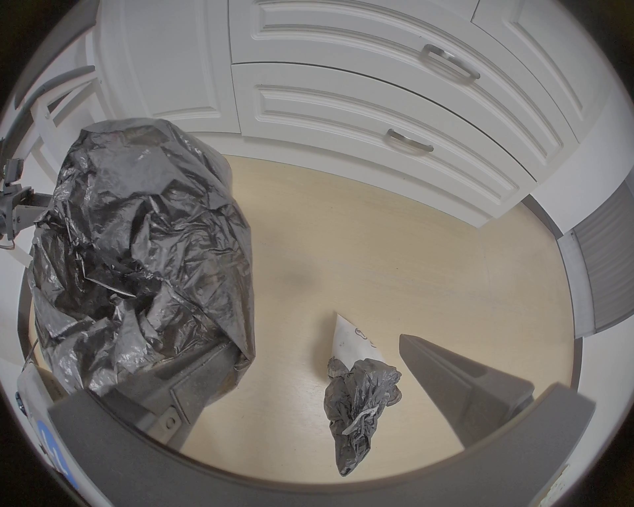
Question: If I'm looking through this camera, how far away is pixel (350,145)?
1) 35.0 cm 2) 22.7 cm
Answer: 1)

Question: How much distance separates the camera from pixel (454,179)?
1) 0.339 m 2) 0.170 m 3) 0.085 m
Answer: 1)

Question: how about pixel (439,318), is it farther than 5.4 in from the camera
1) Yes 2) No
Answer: 1)

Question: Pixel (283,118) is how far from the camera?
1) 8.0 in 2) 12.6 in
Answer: 2)

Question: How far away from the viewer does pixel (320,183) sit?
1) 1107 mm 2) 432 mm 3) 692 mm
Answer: 2)

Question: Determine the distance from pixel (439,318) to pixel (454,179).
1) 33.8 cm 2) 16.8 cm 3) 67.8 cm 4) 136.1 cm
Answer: 1)

